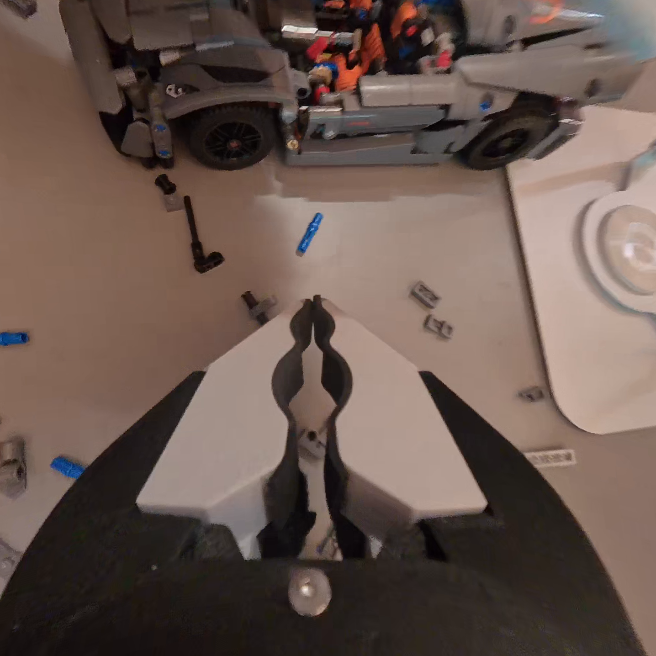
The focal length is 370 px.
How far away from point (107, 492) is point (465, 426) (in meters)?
0.072

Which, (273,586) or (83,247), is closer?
(273,586)

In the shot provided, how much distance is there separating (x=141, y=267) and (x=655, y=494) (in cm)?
31.9

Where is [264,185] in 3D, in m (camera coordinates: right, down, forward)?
(-0.035, -0.079, 0.204)

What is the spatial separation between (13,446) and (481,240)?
26.2 cm

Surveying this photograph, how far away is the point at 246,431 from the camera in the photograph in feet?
0.251

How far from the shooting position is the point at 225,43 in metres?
0.156

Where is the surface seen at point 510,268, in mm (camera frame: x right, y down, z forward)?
(113, -37, 236)

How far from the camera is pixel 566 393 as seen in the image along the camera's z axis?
222 mm

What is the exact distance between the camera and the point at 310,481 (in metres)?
0.177

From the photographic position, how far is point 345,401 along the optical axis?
93 mm

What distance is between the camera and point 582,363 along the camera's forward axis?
0.755 feet

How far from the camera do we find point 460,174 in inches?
9.50

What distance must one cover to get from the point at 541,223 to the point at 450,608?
0.834ft

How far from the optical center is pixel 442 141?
0.213m

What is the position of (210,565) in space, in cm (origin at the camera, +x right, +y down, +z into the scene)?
(-1.7, 3.4, 5.0)

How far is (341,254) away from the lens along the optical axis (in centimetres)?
20.7

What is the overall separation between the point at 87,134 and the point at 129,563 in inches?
8.18

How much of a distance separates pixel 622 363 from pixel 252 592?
27.2 cm
